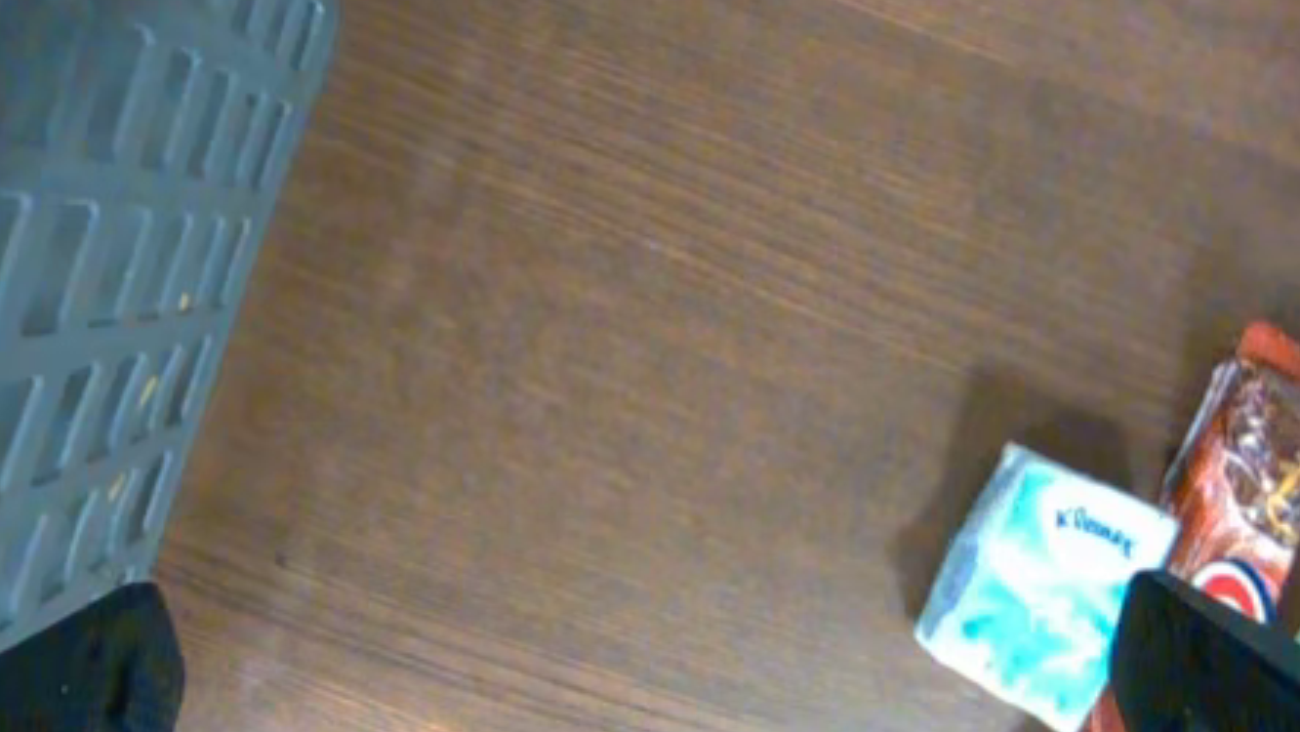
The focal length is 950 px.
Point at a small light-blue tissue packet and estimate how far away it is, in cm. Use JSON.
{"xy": [1055, 540], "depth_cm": 29.4}
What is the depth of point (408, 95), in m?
0.330
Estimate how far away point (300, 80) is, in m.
0.300
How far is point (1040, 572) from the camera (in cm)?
29.5
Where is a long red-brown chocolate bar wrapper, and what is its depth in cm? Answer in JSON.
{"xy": [1289, 399], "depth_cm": 29.6}
